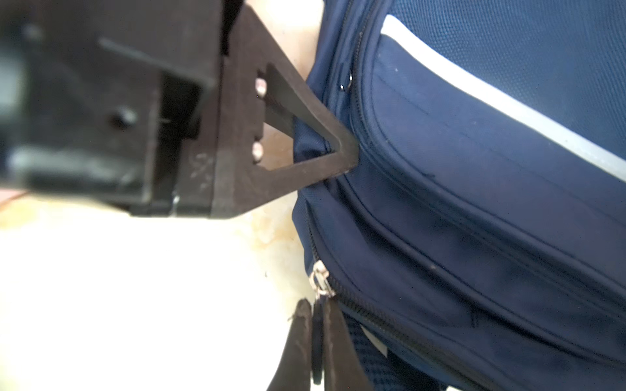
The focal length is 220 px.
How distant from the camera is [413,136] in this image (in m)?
0.111

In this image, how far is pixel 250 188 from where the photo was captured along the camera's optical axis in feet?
0.234

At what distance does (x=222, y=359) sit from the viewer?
0.460 ft

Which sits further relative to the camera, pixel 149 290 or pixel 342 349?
pixel 149 290

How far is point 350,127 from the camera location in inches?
4.70

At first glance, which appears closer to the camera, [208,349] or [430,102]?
[430,102]

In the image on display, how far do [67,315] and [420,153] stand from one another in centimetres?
22.7

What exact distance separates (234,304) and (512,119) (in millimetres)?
193

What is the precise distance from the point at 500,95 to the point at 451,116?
32mm

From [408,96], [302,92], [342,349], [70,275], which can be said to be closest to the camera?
[342,349]

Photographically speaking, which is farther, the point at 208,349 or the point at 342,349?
the point at 208,349

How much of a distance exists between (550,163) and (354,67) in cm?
11.4

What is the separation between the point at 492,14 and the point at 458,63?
0.032m

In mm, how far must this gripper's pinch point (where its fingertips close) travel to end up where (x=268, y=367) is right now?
77

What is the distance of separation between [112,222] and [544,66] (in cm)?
27.7

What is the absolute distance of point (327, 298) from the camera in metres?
0.093

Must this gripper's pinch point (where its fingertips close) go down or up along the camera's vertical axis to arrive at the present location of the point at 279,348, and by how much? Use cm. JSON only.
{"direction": "down", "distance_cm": 4.4}

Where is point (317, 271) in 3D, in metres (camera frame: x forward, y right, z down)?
(0.112, 0.003, 0.037)

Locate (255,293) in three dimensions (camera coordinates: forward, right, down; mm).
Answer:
(147, -38, 62)

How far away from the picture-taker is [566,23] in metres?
0.126

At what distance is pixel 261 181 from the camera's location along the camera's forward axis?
75mm

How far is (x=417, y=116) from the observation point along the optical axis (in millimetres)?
115

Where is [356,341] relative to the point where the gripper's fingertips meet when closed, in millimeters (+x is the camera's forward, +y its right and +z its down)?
(15, 21, 18)

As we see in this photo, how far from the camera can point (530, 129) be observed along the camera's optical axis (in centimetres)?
11.8

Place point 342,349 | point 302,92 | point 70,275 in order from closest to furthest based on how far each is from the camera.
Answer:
point 342,349, point 302,92, point 70,275

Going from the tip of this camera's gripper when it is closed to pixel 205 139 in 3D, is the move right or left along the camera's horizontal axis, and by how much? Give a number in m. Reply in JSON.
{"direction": "left", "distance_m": 0.031}

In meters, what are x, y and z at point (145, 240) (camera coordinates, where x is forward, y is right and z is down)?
(0.145, -0.110, 0.029)
